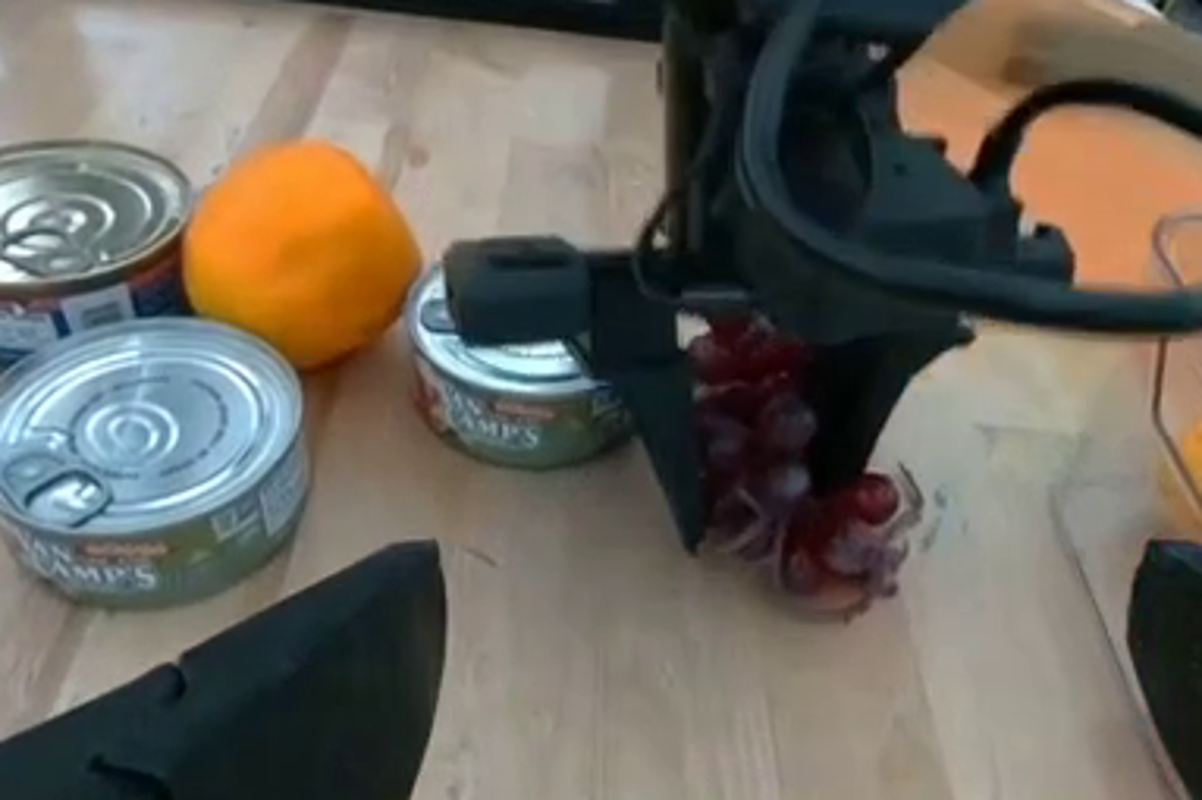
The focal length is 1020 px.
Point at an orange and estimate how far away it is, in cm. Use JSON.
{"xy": [299, 243], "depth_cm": 31.6}
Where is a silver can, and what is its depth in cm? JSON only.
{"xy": [509, 400], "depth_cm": 31.4}
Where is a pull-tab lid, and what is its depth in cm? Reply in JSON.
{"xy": [42, 211], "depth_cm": 33.1}
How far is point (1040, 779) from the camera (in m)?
0.279
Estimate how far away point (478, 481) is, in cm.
32.7
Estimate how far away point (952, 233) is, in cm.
21.8
